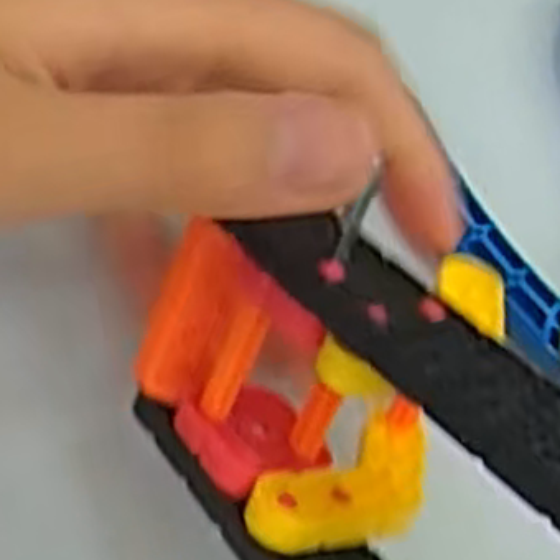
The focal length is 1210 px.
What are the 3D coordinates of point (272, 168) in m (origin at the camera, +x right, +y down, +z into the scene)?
(-0.001, -0.017, 0.184)

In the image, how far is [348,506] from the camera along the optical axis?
22.1 centimetres

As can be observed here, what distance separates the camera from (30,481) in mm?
269

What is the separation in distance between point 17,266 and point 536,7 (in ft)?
0.476

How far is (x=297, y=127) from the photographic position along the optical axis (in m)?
0.183

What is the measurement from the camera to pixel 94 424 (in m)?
0.272

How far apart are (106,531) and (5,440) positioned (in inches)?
1.21

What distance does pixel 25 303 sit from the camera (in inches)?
10.91

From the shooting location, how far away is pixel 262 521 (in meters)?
0.213

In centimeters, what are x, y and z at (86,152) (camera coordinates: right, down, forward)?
(-3.0, -2.0, 18.4)

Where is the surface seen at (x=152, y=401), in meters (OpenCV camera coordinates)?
(-0.025, 0.024, 0.236)

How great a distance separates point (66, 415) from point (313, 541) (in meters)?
0.081

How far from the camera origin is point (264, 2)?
21.4cm

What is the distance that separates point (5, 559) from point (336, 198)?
12.7cm

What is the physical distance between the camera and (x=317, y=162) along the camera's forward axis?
18.3cm

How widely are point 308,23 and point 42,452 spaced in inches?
4.59

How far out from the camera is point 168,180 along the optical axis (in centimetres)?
18.6

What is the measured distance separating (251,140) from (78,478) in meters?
0.115
